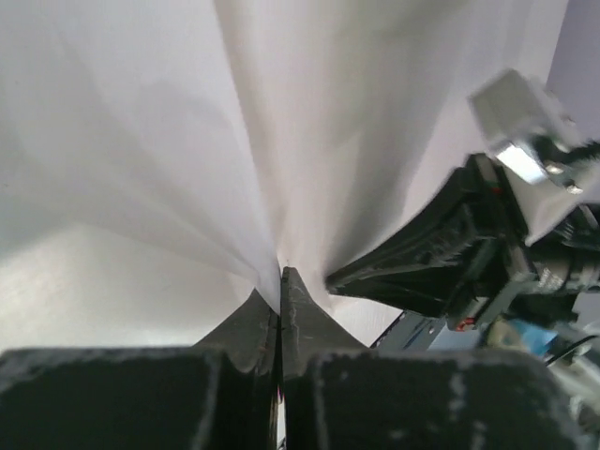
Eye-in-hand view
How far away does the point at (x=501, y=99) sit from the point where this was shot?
7.4 in.

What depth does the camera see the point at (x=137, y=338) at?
6.9 in.

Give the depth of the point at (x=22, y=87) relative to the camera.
4.5 in.

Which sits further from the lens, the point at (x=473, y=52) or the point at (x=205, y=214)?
The point at (x=473, y=52).

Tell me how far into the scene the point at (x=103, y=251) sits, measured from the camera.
6.0 in.

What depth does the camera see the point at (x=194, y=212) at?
7.1 in.

